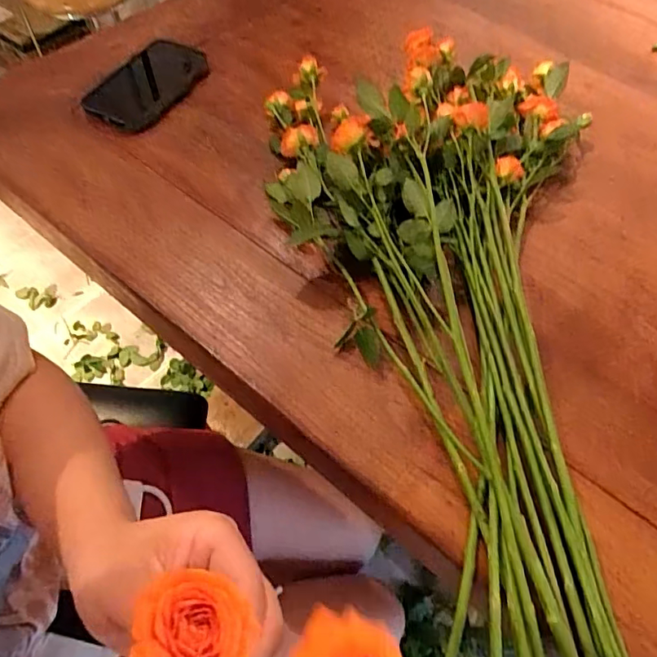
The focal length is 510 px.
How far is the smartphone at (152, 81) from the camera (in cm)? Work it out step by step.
Edge pixels: (105, 123), (191, 46)
Real span across the view ~ 13.0 cm
Apparent span = sqrt((191 - 105)**2 + (123 - 46)**2) = 115 px
Depth = focal length * real span / apparent span = 510 * 13.0 / 115 = 57.7 cm
